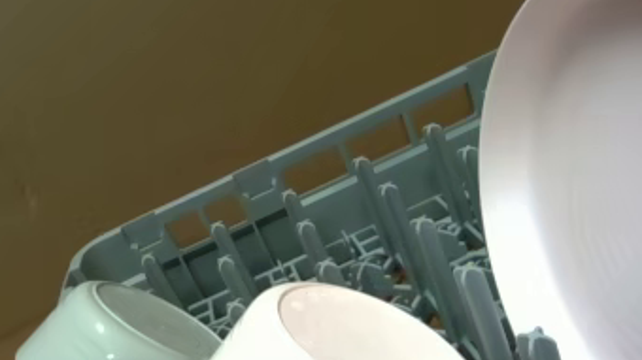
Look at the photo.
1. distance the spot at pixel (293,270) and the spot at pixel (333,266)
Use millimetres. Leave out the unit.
44
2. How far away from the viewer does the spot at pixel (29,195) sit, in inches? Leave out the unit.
22.3
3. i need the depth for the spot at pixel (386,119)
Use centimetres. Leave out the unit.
46.8
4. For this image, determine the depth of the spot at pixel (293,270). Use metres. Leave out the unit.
0.451
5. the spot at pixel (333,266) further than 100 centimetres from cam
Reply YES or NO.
NO
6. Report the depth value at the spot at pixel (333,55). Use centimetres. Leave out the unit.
61.3
